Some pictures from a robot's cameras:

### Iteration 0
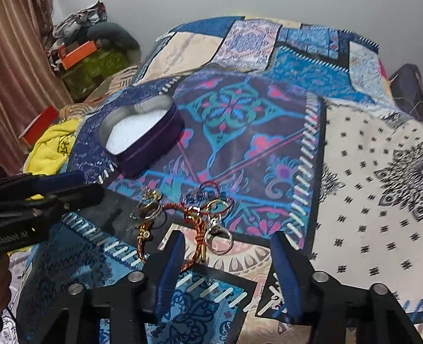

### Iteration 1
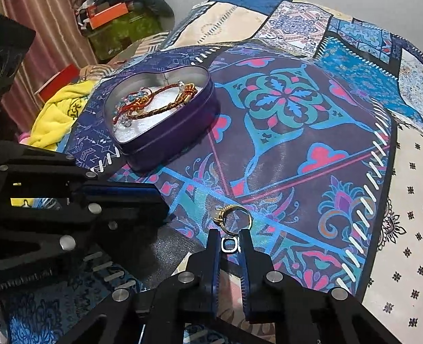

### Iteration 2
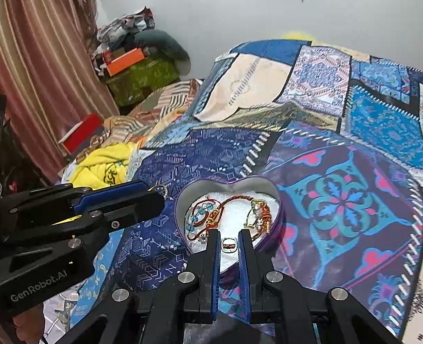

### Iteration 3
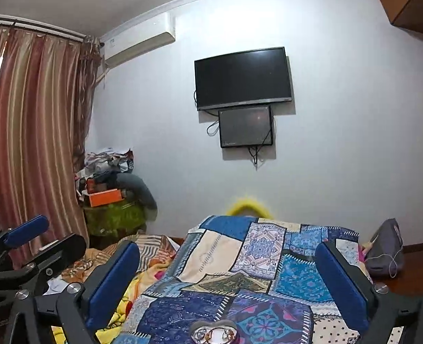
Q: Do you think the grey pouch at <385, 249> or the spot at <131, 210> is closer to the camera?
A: The grey pouch at <385, 249>.
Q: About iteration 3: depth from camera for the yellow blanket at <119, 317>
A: About 49.9cm.
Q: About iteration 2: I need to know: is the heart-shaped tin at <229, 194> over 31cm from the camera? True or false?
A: False.
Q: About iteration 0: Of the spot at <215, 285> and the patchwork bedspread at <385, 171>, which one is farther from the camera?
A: The patchwork bedspread at <385, 171>.
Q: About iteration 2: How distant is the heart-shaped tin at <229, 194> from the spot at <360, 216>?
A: About 13.1cm.
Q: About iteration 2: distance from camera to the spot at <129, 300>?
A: About 6.2cm.
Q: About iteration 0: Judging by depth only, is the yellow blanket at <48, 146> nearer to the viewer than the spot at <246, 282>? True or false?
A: False.
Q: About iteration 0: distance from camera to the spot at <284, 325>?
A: About 10.0cm.
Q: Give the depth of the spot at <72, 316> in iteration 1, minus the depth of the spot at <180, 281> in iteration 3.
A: -55.1cm.
